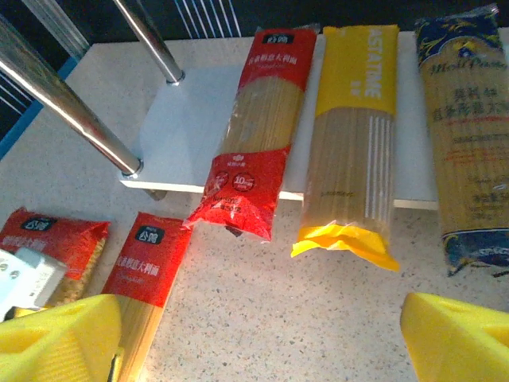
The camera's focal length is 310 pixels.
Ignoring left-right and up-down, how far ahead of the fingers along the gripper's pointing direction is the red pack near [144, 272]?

20.8 centimetres

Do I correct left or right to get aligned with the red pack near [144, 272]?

Left

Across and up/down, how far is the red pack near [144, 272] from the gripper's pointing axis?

Left 12.9 centimetres, then down 16.3 centimetres

